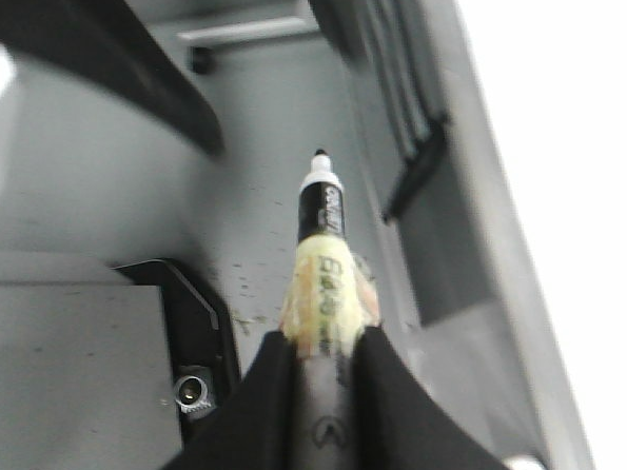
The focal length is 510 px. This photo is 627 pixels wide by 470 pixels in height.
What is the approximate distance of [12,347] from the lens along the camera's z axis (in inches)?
21.12

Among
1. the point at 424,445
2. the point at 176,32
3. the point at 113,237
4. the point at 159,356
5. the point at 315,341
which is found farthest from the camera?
the point at 176,32

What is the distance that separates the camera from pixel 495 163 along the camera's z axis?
0.836 feet

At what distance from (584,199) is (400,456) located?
19.4 cm

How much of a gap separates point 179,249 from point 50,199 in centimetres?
30.8

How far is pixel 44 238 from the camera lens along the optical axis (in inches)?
43.62

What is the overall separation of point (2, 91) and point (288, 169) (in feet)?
2.525

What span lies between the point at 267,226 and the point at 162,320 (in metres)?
0.334

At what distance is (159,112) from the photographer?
0.128m

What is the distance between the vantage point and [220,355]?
0.925m

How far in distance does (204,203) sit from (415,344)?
64.7 cm

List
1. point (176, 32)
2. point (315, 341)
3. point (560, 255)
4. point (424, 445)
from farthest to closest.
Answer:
point (176, 32) > point (560, 255) > point (315, 341) > point (424, 445)

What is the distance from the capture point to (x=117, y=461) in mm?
639

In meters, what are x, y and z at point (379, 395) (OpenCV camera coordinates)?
(0.011, 0.027, 0.086)

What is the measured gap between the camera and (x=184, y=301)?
92.5 cm

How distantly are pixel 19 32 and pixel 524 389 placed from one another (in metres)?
0.235

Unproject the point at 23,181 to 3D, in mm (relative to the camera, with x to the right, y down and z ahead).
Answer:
(-632, -116, 1144)

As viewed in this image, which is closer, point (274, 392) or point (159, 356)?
point (274, 392)

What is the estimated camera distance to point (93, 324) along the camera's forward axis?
0.670 m

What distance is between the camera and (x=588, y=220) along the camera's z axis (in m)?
0.223

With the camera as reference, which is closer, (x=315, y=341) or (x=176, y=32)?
(x=315, y=341)

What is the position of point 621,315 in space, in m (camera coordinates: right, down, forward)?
(0.127, 0.033, 0.213)

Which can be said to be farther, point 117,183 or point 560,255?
point 117,183
